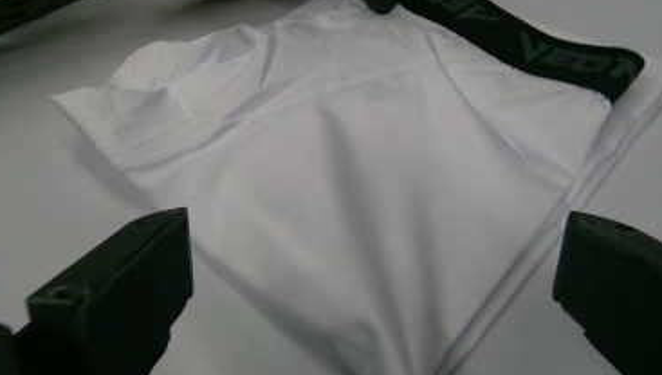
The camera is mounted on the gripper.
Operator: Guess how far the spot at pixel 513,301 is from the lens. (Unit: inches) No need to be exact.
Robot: 6 in
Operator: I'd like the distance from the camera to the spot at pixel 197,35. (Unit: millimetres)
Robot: 272 mm
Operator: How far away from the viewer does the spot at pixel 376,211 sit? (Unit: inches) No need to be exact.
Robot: 7 in
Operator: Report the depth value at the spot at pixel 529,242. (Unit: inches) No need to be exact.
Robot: 6 in
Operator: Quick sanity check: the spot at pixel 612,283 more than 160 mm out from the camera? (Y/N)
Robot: N
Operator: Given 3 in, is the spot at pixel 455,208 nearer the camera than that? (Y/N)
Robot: N
